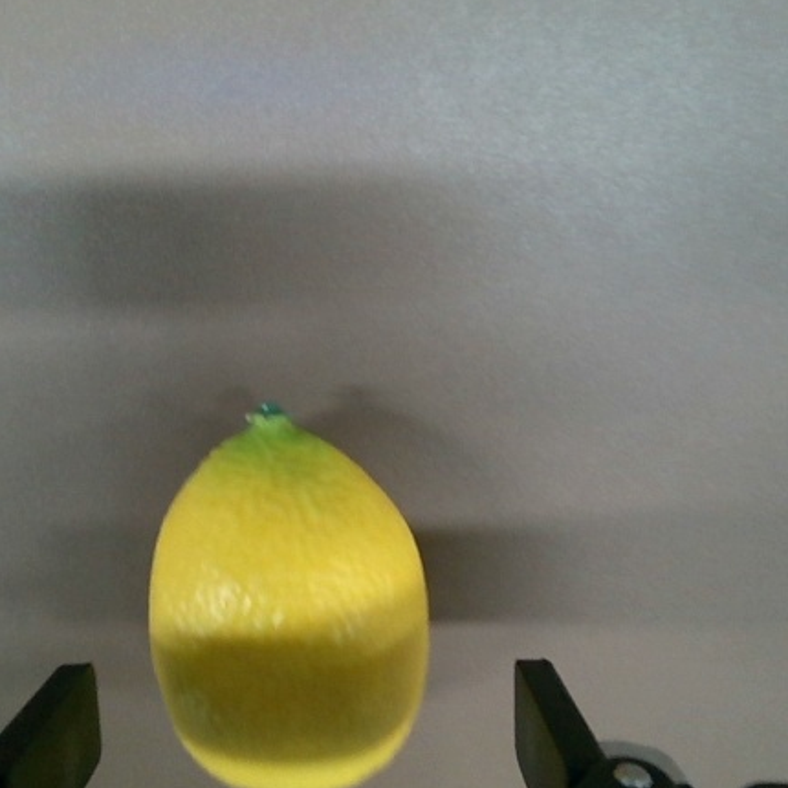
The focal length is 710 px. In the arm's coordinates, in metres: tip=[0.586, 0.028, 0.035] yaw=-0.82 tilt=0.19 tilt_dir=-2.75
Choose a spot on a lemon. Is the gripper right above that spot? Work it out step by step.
Lemon: at (290, 612)
Where the gripper would land: (307, 671)
Error right in the picture ≈ -0.001 m
Error up in the picture ≈ 0.024 m
Picture right, in the arm's axes = (cos(yaw), sin(yaw)) = (cos(-0.82), sin(-0.82)) = (0.682, -0.731)
Picture up, in the arm's axes = (-sin(yaw), cos(yaw)) = (0.731, 0.682)
Move = error right · picture right + error up · picture up = -0.001 · (0.682, -0.731) + 0.024 · (0.731, 0.682) = (0.017, 0.017) m
Target = tip + move = (0.586, 0.028) + (0.017, 0.017) = (0.603, 0.045) m
Distance to move = √(0.017² + 0.017²) = 0.024 m
Lined up (within 0.02 m)? 0.024 ≥ 0.02, so no
